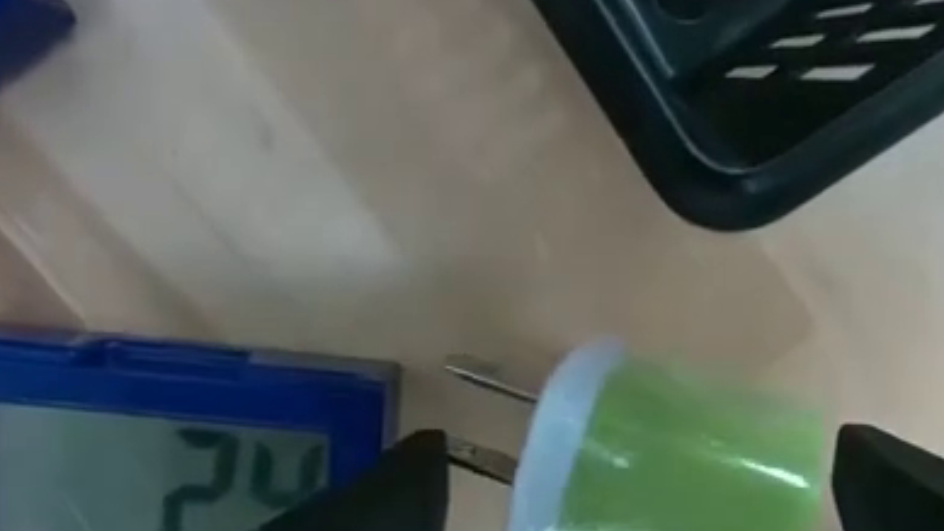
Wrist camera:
Question: The green-bodied plug adapter seen at 668,495 or the blue digital clock seen at 129,457 — which is the hand nearer to?
Answer: The answer is the green-bodied plug adapter.

